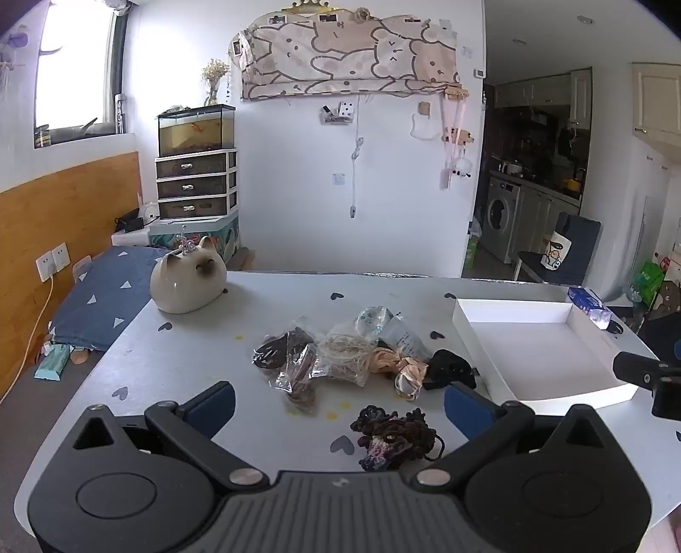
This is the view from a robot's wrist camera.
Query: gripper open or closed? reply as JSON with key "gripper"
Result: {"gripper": "open"}
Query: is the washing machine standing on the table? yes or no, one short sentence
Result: No, it's in the kitchen area at the back.
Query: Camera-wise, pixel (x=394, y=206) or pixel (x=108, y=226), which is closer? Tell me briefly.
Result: Pixel (x=108, y=226), it seems.
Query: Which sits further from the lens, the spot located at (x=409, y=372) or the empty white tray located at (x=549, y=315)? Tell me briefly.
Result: The empty white tray is farther.
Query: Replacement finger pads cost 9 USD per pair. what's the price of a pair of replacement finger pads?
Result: 9 USD
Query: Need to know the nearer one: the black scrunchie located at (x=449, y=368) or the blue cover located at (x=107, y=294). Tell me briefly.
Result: The black scrunchie sits closer.
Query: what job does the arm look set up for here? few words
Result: sorting hair ties into a tray
